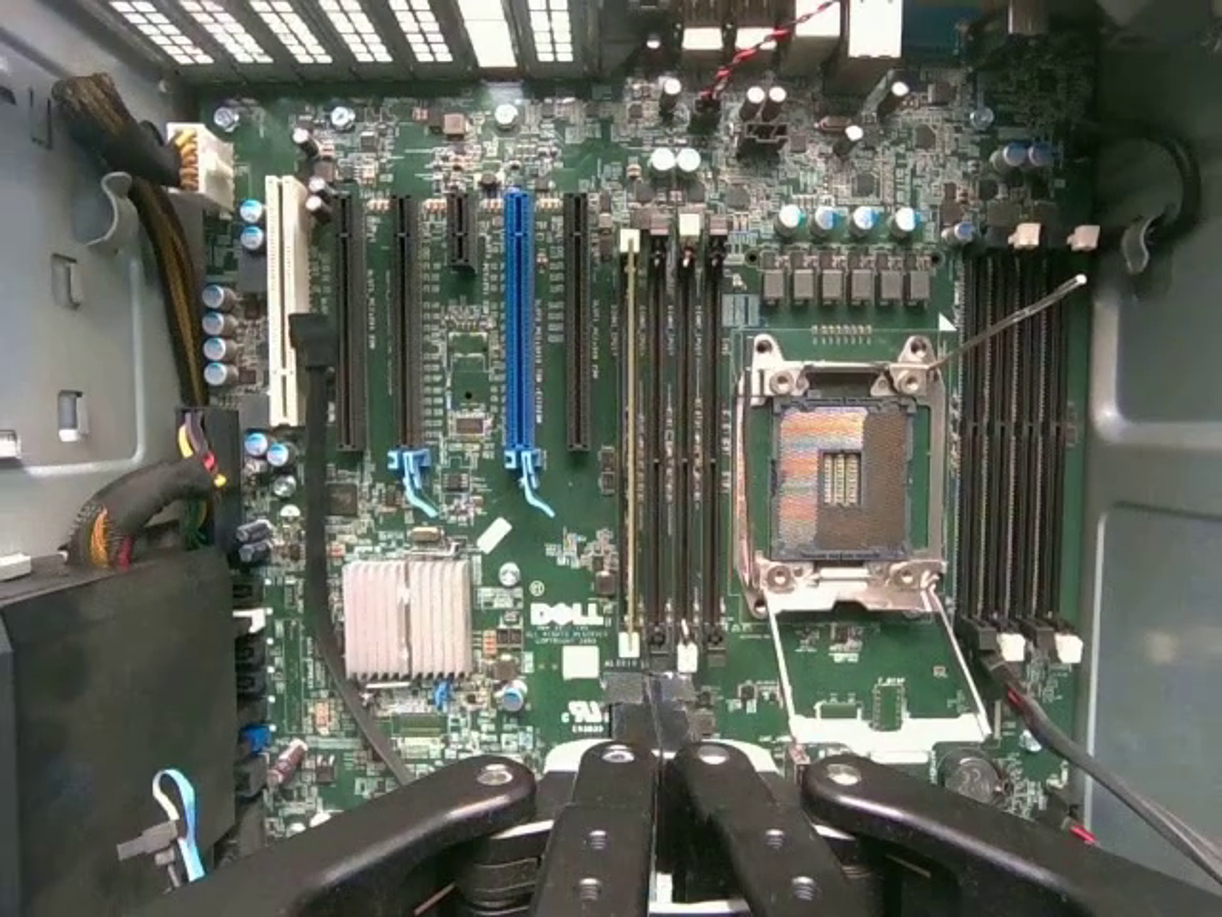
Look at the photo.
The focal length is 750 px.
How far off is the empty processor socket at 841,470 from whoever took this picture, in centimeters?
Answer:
27.4 centimeters
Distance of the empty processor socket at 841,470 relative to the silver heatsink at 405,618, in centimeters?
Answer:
16.7 centimeters
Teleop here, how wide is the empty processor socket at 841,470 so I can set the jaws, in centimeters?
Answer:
4.9 centimeters
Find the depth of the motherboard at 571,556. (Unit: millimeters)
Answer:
278 millimeters
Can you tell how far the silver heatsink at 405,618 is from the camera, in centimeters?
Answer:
27.2 centimeters
